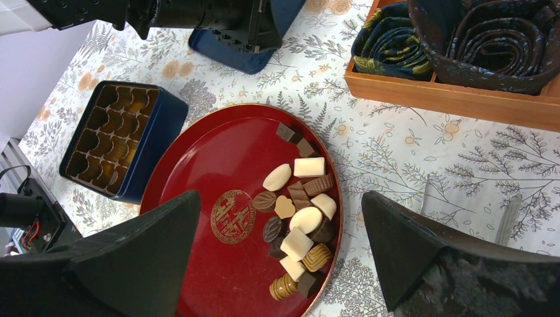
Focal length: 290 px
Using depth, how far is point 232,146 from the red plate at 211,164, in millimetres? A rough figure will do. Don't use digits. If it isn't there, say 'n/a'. Forty-one millimetres.
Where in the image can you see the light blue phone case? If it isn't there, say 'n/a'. n/a
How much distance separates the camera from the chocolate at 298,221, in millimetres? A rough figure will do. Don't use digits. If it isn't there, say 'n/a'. Three hundred nineteen millimetres.
